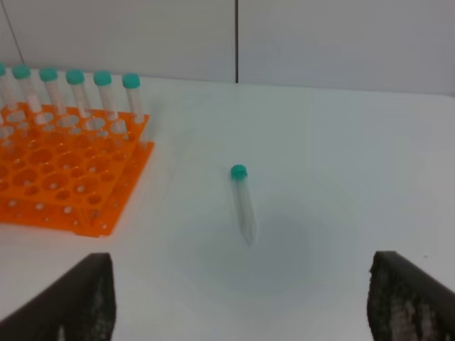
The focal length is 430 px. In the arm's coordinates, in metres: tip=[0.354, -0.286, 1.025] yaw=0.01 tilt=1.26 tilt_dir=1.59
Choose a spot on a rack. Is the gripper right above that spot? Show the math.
Rack: pixel (67, 181)
Where the gripper would land: below the picture
Error right in the picture ≈ -0.173 m
Error up in the picture ≈ 0.289 m
Picture right, in the arm's axes = (cos(yaw), sin(yaw)) = (cos(0.01), sin(0.01)) = (1.000, 0.010)
Picture up, in the arm's axes = (-sin(yaw), cos(yaw)) = (-0.010, 1.000)
Move = error right * picture right + error up * picture up = -0.173 * (1.000, 0.010) + 0.289 * (-0.010, 1.000) = (-0.176, 0.287) m
Target = tip + move = (0.354, -0.286) + (-0.176, 0.287) = (0.178, 0.001) m
Length of the move = sqrt((-0.176)^2 + 0.287^2) = 0.337 m
Lined up (within 0.02 m)? 0.337 >= 0.02, so no
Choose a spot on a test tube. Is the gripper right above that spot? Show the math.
Test tube: pixel (243, 203)
Where the gripper would land: below the picture
Error right in the picture ≈ 0.021 m
Error up in the picture ≈ 0.292 m
Picture right, in the arm's axes = (cos(yaw), sin(yaw)) = (cos(0.01), sin(0.01)) = (1.000, 0.010)
Picture up, in the arm's axes = (-sin(yaw), cos(yaw)) = (-0.010, 1.000)
Move = error right * picture right + error up * picture up = 0.021 * (1.000, 0.010) + 0.292 * (-0.010, 1.000) = (0.018, 0.292) m
Target = tip + move = (0.354, -0.286) + (0.018, 0.292) = (0.372, 0.006) m
Length of the move = sqrt(0.018^2 + 0.292^2) = 0.293 m
Lined up (within 0.02 m)? 0.293 >= 0.02, so no
